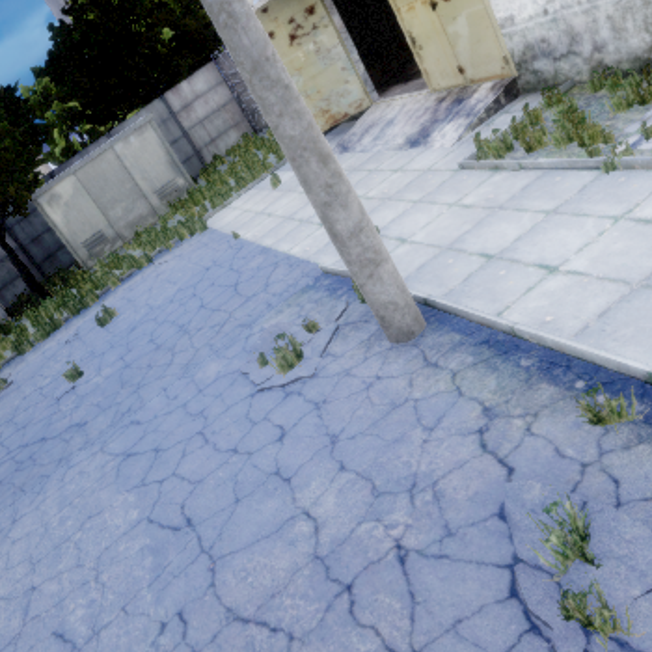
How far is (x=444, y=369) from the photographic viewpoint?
22.0 ft

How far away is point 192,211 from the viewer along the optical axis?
19503 mm

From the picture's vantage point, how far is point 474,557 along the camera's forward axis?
15.5ft

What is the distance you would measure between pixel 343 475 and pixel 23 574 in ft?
15.0

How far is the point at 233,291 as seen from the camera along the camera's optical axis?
11913 mm

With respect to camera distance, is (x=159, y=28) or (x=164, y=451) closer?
(x=164, y=451)

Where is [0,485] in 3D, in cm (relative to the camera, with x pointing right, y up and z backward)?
(-577, -283, -981)

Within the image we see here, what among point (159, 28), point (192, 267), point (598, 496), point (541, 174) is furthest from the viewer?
point (159, 28)

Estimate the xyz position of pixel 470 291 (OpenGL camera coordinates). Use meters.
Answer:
(1.70, 0.43, -7.74)

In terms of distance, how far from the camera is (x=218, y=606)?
213 inches

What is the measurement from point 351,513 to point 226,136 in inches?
939

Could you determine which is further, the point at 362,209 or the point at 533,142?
the point at 533,142

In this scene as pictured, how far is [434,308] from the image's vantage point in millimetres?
7787

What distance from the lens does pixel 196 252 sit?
1585cm

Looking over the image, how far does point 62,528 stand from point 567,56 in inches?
453

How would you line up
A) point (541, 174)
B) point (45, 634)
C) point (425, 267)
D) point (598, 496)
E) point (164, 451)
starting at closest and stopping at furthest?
1. point (598, 496)
2. point (45, 634)
3. point (164, 451)
4. point (425, 267)
5. point (541, 174)

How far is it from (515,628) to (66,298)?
1632 centimetres

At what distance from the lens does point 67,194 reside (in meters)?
20.7

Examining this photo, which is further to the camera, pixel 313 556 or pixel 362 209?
pixel 362 209

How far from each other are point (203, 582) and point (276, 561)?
32.1 inches

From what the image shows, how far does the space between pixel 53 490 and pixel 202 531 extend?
12.3 ft

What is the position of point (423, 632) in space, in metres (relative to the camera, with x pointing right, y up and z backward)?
(0.65, -2.15, -4.41)

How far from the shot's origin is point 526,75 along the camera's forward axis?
40.8 ft
